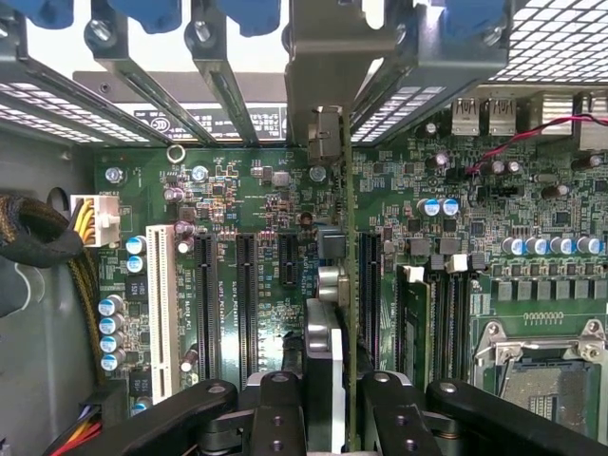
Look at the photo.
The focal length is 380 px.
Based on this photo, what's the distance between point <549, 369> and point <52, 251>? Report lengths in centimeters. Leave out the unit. 24.0
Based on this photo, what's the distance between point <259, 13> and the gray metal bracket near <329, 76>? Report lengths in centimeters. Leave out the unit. 2.5
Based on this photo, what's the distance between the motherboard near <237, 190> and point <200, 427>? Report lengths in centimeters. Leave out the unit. 11.7
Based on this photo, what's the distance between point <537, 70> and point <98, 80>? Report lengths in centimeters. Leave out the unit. 19.2
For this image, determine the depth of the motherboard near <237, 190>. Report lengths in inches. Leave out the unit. 7.3
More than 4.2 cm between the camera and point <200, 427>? Yes
